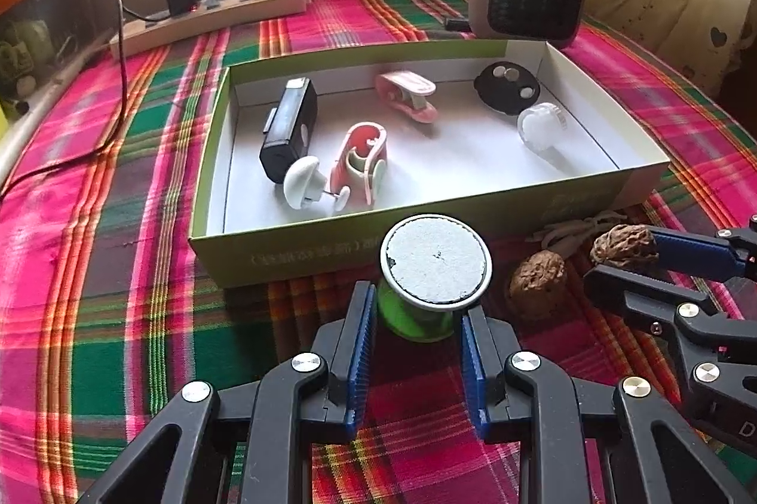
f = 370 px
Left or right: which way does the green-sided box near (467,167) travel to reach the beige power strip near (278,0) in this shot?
left
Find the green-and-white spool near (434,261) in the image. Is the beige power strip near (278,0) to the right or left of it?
left
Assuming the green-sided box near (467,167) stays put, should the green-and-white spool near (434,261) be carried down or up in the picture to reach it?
up
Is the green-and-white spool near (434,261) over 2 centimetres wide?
yes
